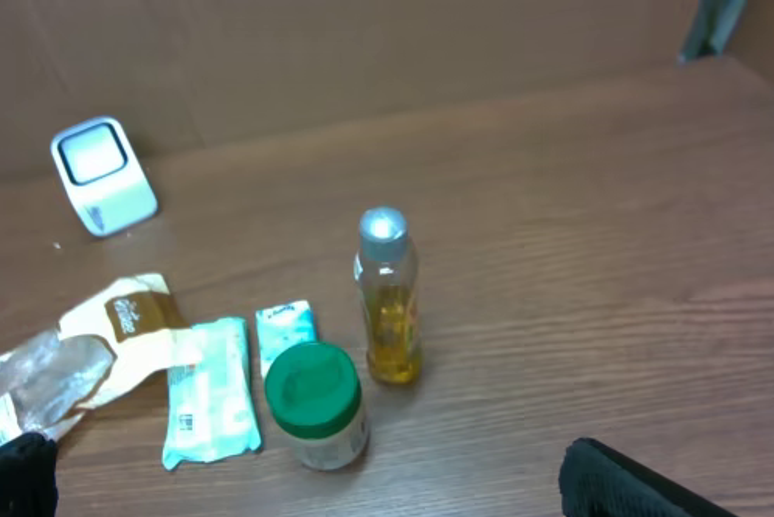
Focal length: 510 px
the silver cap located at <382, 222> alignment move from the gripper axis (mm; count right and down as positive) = [37, 31]
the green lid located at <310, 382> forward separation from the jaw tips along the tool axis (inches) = 8
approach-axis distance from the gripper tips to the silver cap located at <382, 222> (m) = 0.24
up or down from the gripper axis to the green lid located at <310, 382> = down
